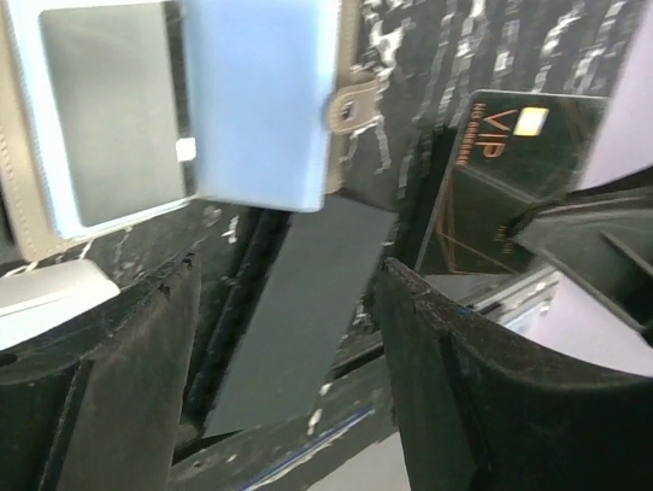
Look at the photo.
**Along the approach vector, what's the offset from the TCP to the card holder at (174, 89)?**
about 9.3 cm

**Would the gripper have to move left or right to meet the card holder at (174, 89)?**
left

